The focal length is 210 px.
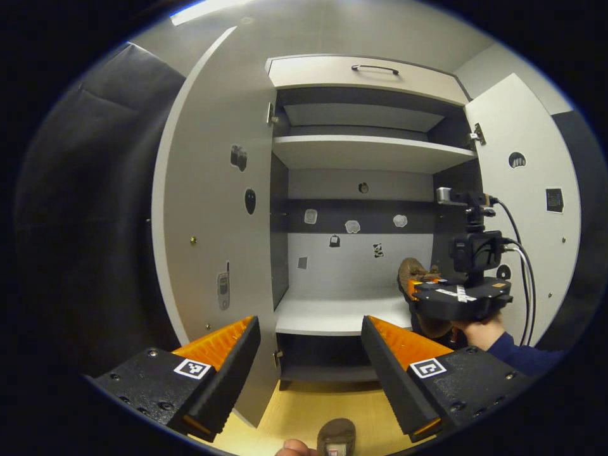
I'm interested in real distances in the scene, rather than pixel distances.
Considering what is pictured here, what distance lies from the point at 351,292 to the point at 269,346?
14.15 inches

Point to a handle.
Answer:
(374,68)

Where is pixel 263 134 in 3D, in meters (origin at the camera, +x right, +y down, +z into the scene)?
(-0.071, -0.184, 0.314)

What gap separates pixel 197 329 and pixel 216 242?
101mm

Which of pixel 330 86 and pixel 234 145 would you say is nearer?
pixel 234 145

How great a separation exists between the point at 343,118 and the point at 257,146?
1.230 feet

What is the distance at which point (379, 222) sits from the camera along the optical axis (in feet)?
2.01

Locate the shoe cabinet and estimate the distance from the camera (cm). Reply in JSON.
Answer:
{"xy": [349, 158], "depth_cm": 47.0}

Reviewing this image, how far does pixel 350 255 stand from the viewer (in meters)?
0.63

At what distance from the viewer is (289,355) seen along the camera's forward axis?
464 mm

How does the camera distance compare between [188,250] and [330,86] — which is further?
[330,86]

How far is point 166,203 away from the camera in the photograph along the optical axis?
0.12 meters

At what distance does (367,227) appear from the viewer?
2.028 ft

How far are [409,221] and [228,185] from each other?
22.88 inches

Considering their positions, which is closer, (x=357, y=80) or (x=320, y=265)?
(x=357, y=80)

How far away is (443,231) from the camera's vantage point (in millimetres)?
518

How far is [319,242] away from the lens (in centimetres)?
63.3

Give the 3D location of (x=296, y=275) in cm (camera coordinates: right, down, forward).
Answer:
(-2.7, 17.8, 64.8)

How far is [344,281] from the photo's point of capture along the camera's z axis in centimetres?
63.8
